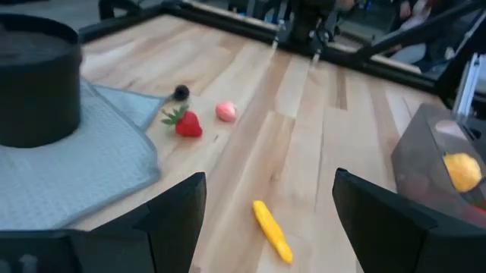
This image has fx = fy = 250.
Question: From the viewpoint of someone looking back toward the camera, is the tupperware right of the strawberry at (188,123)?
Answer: no

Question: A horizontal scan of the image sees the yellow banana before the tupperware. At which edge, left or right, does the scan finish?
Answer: right

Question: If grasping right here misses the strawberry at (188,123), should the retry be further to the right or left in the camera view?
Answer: left

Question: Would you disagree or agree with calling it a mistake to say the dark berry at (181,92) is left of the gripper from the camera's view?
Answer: disagree

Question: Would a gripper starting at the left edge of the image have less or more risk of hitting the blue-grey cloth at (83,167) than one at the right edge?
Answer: more

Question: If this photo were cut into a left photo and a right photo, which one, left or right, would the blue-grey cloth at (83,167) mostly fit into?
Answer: left

